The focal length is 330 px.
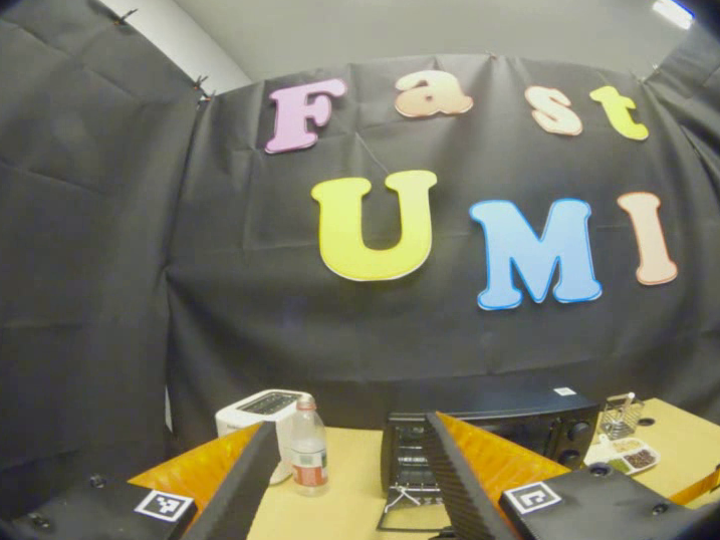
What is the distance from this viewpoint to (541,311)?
2.363ft

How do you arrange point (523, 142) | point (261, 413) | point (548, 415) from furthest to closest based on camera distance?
point (523, 142), point (261, 413), point (548, 415)

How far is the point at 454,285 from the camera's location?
31.11 inches

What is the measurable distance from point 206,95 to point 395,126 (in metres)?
0.98

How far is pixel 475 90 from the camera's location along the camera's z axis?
924mm

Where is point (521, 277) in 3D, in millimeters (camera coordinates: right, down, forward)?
(414, 20, 750)

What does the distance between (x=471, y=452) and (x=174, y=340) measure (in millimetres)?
1017

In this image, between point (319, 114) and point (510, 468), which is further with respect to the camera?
point (319, 114)

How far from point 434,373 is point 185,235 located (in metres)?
0.90

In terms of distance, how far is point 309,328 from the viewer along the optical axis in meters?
0.84

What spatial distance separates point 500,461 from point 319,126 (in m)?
1.15

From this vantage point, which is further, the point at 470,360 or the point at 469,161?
the point at 469,161

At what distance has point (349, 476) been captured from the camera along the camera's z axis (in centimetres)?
52.3

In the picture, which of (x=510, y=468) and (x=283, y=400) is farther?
(x=283, y=400)

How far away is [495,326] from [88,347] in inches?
40.77

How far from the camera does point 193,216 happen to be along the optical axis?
961 mm

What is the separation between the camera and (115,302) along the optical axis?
0.69 metres

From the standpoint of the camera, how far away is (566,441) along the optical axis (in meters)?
0.36

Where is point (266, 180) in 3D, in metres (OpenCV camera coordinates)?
(-0.301, -0.336, 0.982)

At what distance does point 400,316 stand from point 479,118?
756 mm

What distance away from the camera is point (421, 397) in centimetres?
74.9

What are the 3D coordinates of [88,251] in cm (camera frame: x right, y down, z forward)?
(-70.7, -6.2, 62.1)

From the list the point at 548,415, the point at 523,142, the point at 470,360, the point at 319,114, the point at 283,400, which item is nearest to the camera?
the point at 548,415
